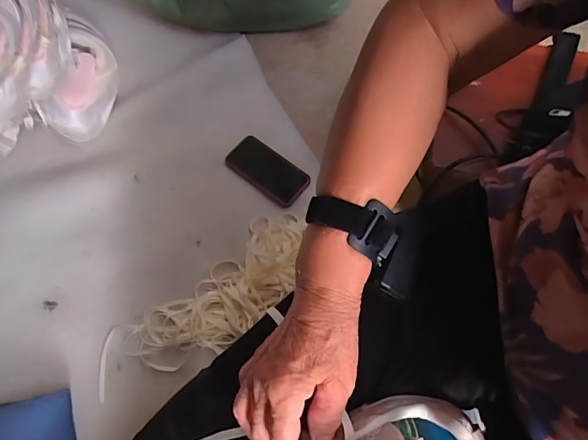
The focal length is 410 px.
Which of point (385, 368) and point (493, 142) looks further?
point (493, 142)

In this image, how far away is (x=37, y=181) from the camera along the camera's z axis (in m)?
0.81

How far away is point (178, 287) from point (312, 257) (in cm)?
52.5

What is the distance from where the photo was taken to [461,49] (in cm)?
26.2

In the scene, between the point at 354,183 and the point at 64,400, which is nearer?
the point at 354,183

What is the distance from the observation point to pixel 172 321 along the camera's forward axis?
2.313 feet

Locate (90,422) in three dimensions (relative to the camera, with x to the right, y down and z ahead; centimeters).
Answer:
(-32.0, 31.8, 64.6)

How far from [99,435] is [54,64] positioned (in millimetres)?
630

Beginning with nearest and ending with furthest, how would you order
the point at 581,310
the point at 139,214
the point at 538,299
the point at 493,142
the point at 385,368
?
the point at 581,310 < the point at 538,299 < the point at 385,368 < the point at 493,142 < the point at 139,214

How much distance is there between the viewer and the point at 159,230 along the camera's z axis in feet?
2.62

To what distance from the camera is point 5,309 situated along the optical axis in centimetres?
70.4

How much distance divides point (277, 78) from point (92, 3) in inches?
18.10

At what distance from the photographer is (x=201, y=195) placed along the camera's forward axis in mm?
829

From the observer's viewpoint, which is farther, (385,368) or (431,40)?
(385,368)

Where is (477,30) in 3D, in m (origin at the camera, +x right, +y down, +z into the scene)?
(0.108, -0.112, 0.245)

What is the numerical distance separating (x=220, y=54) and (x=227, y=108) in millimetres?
115

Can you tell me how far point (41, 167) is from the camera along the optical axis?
0.83 metres

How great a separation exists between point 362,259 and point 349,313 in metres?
0.04

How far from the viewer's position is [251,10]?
35.95 inches

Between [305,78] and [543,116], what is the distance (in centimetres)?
56.7

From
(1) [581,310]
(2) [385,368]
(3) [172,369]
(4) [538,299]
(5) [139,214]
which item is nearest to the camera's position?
(1) [581,310]

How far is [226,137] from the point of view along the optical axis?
901 mm

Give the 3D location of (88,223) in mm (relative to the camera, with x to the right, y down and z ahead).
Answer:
(-396, 7, 792)
